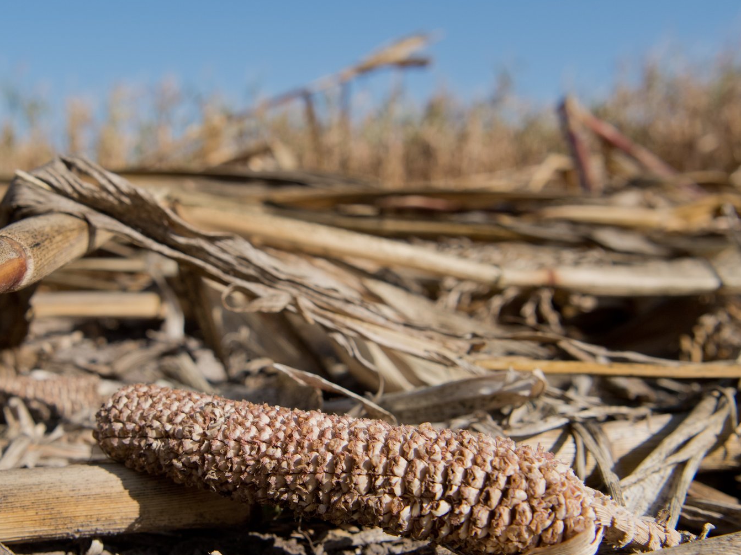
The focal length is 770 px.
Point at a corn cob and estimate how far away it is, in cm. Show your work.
Location: (367, 471)
Endpoints: (100, 421), (679, 534)
Apparent size = sqrt((679 - 100)^2 + (534 - 421)^2) = 590 px
Real size: about 16.5 cm
Distance = focal length * real size / apparent size = 770 * 16.5 / 590 = 21.5 cm
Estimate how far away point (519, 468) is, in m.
0.205
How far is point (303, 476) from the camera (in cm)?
21.7
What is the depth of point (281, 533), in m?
0.270
